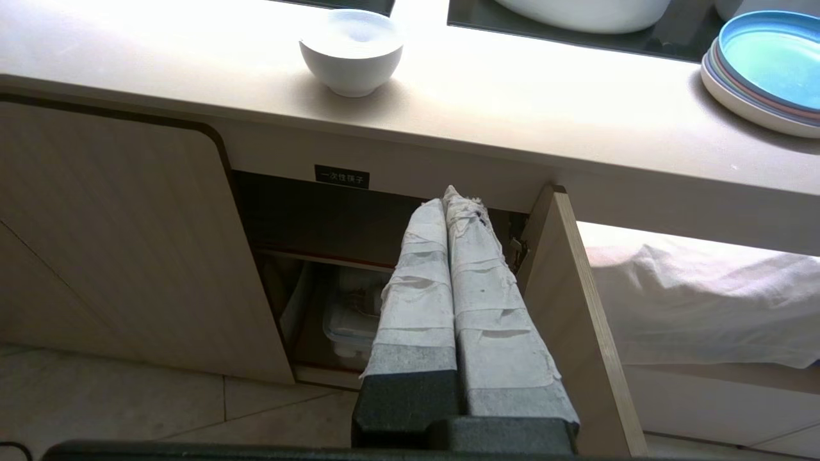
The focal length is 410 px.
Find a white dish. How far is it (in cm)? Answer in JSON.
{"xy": [351, 43], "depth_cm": 48.4}
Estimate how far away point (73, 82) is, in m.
0.429
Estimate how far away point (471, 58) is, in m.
0.549
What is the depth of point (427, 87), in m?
0.492
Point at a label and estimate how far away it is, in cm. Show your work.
Position in the image: (331, 175)
Edge pixels: (315, 172), (368, 180)
Size in the image = √((368 - 315)² + (180 - 172)²) = 54 px
Physical size ≈ 6.8 cm
Depth = focal length · physical size / size in the image = 410 · 6.8 / 54 = 51.6 cm
